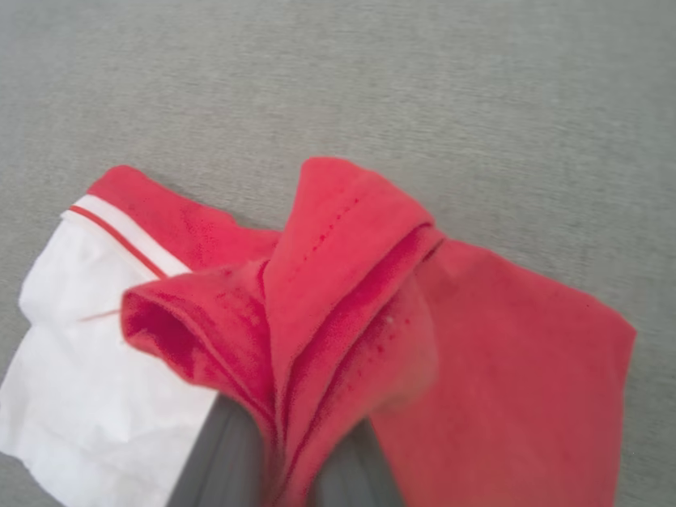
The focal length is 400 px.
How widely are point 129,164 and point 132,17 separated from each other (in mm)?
144

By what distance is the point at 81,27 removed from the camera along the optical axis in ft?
0.943

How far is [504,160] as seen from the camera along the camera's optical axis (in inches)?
7.96

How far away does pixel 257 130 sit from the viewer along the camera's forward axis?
0.223 meters

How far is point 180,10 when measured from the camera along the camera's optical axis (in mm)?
277

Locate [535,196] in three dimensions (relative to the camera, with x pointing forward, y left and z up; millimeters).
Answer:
(195, -90, 26)

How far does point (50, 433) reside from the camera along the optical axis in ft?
0.519

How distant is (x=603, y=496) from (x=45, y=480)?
219 millimetres

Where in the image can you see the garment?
(332, 275)

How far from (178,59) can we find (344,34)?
0.112 m

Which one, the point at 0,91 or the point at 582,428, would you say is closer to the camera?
the point at 582,428

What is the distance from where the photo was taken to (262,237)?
18.4 cm

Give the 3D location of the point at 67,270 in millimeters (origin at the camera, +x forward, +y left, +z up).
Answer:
(169, 124, -8)

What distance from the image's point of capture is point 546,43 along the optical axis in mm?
226

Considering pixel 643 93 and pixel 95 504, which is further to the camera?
pixel 643 93

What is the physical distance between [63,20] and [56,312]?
278 mm

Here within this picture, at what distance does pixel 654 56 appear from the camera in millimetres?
218

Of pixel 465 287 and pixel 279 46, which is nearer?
pixel 465 287
